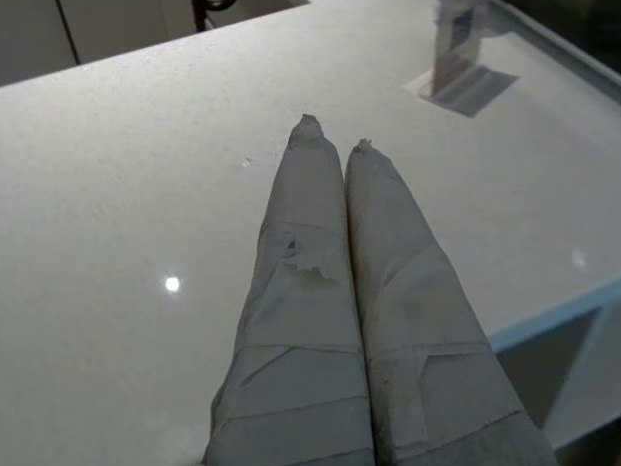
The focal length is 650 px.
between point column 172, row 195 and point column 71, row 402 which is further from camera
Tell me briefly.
Point column 172, row 195, it's more distant.

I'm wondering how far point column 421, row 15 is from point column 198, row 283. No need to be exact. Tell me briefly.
It's about 516 mm.

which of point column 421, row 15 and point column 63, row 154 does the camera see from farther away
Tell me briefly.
Point column 421, row 15 is further away.

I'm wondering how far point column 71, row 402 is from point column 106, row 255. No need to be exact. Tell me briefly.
152 mm or so.

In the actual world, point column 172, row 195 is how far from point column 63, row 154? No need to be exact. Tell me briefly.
It comes to 148 mm.

